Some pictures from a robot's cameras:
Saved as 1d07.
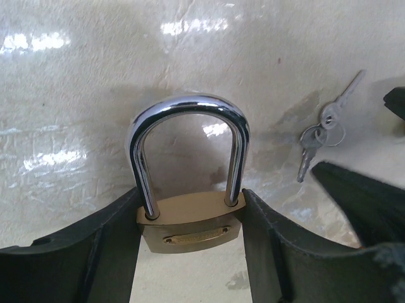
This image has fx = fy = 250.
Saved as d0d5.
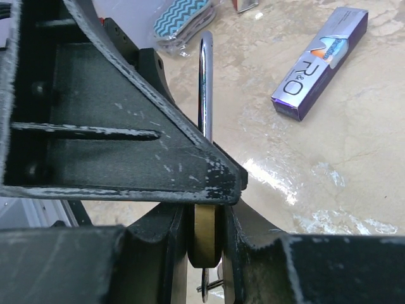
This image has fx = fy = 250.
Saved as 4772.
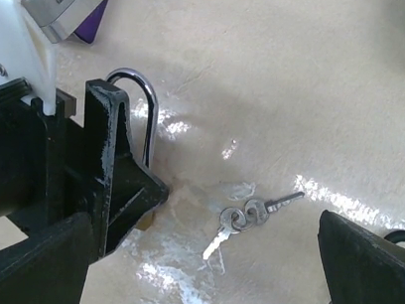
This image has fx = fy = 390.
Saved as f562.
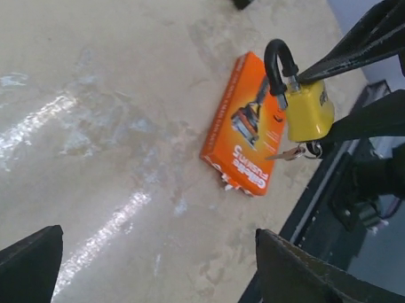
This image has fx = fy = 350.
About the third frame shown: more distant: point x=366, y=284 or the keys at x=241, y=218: The keys at x=241, y=218.
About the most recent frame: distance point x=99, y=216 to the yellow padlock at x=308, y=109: 21.0 centimeters.
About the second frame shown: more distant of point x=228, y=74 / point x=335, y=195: Point x=228, y=74.
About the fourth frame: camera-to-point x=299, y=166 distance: 55.0 centimeters.
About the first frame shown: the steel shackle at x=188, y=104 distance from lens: 7.4 centimeters.
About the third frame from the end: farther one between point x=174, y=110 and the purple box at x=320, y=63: The purple box at x=320, y=63.
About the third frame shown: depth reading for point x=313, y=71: 28.5 centimeters.
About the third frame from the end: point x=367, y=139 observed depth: 33.6 centimeters.
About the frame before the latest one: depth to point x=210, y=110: 30.1 centimeters.
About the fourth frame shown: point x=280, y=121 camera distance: 50.0 centimeters.
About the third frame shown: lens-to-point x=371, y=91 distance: 27.2 centimeters.
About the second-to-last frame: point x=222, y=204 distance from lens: 28.7 centimeters.
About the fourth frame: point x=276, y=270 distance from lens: 11.7 centimeters.
